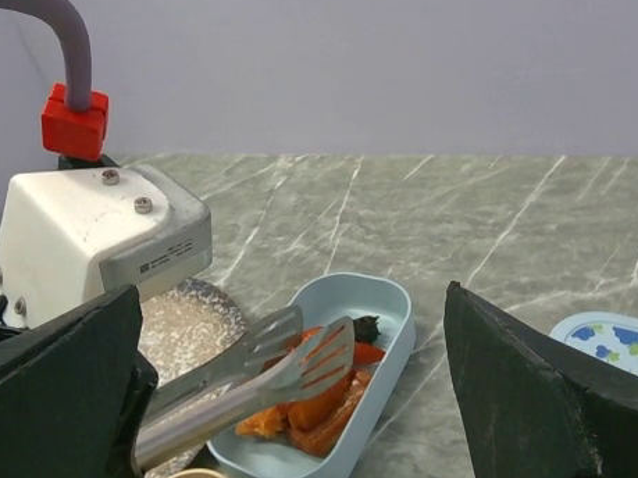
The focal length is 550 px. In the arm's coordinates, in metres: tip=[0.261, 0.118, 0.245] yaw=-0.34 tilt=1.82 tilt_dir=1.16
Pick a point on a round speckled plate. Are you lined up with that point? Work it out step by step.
Round speckled plate: at (193, 321)
Going straight down, the gripper lands: below the picture
Offset right in the picture ≈ -0.172 m
Offset up in the picture ≈ 0.265 m
Picture right, in the arm's axes = (cos(yaw), sin(yaw)) = (cos(-0.34), sin(-0.34)) = (0.943, -0.333)
Picture up, in the arm's axes = (-sin(yaw), cos(yaw)) = (0.333, 0.943)
Move = offset right × picture right + offset up × picture up = -0.172 × (0.943, -0.333) + 0.265 × (0.333, 0.943) = (-0.074, 0.307) m
Goal = tip + move = (0.261, 0.118) + (-0.074, 0.307) = (0.187, 0.425) m
Length of the move = √((-0.074)² + 0.307²) = 0.316 m
Lined up (within 0.02 m)? 0.316 ≥ 0.02, so no
